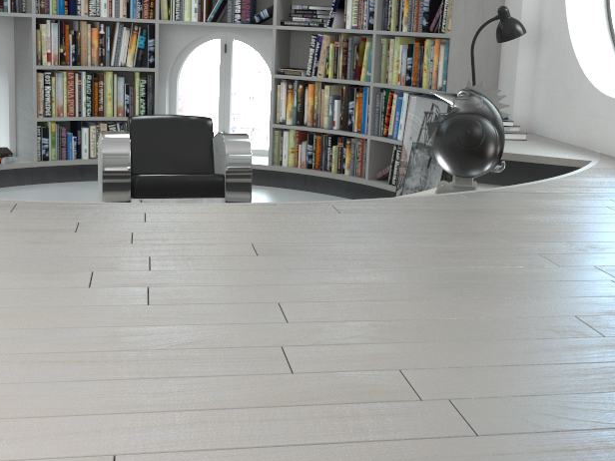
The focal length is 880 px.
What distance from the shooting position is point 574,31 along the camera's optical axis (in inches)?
197

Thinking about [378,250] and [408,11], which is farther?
[408,11]

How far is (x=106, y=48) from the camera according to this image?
6920 mm

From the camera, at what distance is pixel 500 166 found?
4094 mm

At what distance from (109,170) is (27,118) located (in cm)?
234

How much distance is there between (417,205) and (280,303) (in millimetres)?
1241

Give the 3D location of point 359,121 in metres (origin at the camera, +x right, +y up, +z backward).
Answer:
(0.40, 0.83, -6.64)

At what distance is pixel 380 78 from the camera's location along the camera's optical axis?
647 cm

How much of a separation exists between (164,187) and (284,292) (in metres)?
3.02

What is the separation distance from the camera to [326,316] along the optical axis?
6.01 ft

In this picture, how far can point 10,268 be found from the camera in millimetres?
2084

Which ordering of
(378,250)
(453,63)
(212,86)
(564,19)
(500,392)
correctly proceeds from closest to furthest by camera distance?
(500,392), (378,250), (564,19), (453,63), (212,86)

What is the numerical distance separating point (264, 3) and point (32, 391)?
611 cm

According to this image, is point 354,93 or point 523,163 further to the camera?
point 354,93

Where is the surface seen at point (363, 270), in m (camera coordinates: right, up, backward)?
(0.14, -0.10, -2.19)

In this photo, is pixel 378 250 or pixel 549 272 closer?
pixel 549 272

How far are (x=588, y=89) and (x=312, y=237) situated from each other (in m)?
2.86

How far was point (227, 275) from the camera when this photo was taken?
2098mm

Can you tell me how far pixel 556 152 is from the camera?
15.2 ft

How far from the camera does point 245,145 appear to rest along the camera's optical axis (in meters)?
5.00

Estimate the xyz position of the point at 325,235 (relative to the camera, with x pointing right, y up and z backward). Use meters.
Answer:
(0.05, -0.02, -2.54)

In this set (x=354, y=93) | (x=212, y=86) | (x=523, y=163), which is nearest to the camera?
(x=523, y=163)

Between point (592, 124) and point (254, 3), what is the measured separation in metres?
3.26
